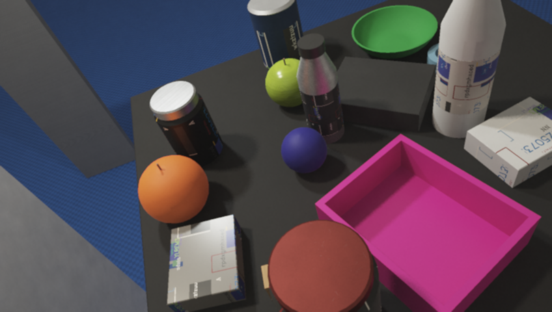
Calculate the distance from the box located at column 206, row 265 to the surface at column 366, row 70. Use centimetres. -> 33.9 cm.
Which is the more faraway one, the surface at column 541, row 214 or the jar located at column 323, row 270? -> The surface at column 541, row 214.
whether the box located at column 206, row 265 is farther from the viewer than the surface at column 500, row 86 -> No.
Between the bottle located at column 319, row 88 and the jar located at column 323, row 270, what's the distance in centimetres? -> 23.8 cm.
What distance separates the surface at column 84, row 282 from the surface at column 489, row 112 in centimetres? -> 83.5 cm.
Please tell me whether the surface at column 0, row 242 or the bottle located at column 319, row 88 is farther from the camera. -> The surface at column 0, row 242.
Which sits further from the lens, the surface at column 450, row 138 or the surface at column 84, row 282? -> The surface at column 84, row 282.
